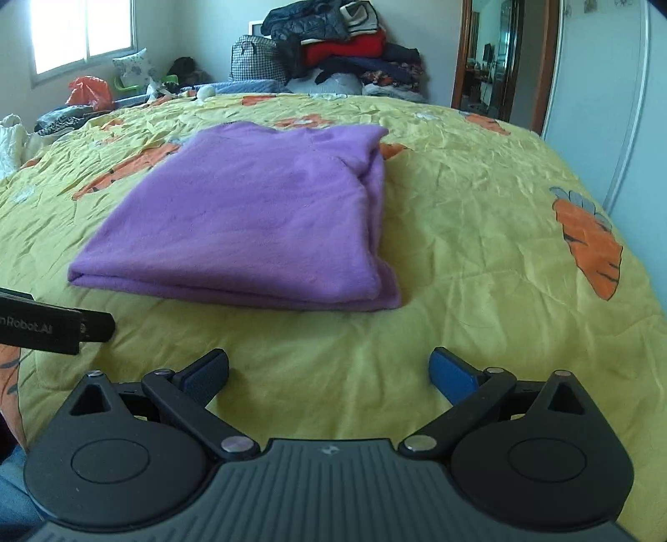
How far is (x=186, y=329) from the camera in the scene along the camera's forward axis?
0.515ft

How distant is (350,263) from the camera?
0.513ft

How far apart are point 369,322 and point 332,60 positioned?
7.157ft

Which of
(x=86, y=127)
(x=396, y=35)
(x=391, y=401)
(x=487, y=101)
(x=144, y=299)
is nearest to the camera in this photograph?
(x=391, y=401)

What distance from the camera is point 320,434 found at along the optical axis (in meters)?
0.118

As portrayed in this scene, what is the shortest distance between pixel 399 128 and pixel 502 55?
4286 mm

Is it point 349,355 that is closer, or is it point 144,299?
point 349,355

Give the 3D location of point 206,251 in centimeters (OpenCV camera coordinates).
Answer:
(-7.8, -1.7, 18.4)

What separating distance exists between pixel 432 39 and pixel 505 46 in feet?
7.371

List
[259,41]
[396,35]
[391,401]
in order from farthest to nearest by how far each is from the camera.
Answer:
[396,35]
[259,41]
[391,401]

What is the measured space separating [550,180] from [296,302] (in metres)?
0.401

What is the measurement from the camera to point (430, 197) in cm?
27.3

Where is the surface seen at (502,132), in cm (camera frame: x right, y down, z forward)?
(36.4, -31.2, 53.7)

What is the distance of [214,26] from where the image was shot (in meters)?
2.067

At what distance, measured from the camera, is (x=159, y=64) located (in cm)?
210.7

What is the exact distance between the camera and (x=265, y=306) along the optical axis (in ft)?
0.550

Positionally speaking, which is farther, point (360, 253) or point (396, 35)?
point (396, 35)

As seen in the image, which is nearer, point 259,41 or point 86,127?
point 86,127

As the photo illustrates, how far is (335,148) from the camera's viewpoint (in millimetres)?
277

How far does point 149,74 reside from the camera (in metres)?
1.886

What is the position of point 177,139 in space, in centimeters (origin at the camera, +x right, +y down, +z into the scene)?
(-26.5, -24.0, 44.9)

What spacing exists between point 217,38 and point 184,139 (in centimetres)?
279.1

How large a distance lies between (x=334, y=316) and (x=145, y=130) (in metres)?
0.644
